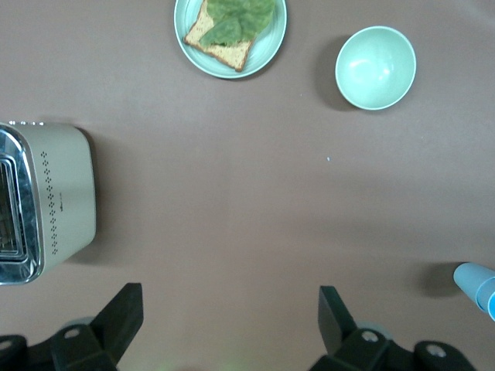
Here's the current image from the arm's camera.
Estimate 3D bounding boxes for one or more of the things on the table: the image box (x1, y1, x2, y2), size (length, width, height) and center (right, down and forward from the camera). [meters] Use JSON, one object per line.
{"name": "mint green bowl", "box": [335, 26, 416, 110], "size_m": [0.133, 0.126, 0.048], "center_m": [0.221, -0.203, 0.529]}

